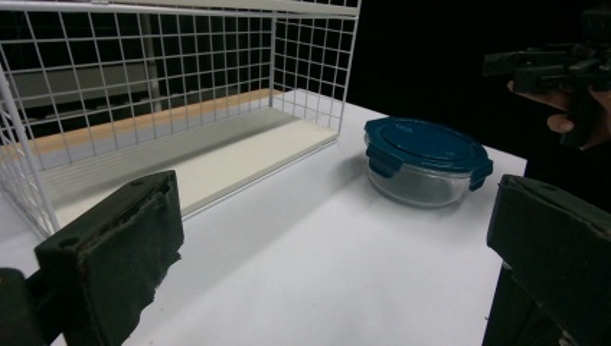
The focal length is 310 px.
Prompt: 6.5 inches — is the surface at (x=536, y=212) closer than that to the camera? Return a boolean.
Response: true

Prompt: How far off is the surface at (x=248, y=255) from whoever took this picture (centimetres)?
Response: Roughly 28.1 centimetres.

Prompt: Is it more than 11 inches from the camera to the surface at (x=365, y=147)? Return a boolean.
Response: true

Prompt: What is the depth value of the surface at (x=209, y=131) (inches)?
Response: Roughly 18.4 inches.

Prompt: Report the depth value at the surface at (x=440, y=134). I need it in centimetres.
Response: Somewhere near 40.5 centimetres.

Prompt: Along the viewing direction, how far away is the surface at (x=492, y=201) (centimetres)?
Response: Close to 40.8 centimetres.

